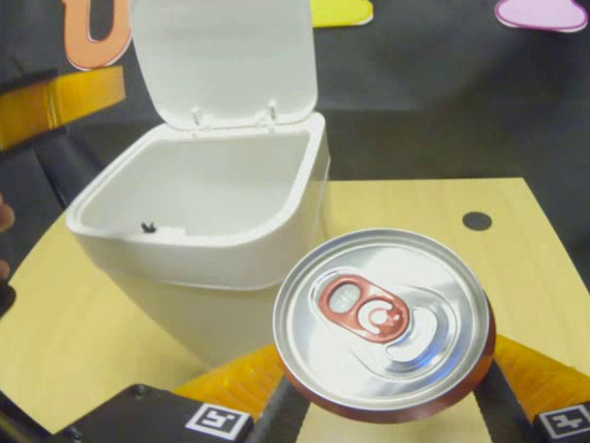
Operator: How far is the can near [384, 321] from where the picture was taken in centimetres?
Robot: Somewhere near 9 cm.
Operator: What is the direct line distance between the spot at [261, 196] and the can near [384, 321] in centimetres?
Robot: Looks like 31 cm.
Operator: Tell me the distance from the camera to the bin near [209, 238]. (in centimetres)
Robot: The bin near [209, 238] sits about 20 cm away.
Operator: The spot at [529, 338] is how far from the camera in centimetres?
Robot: 34 cm from the camera.
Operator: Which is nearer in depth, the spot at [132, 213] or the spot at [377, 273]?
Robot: the spot at [377, 273]
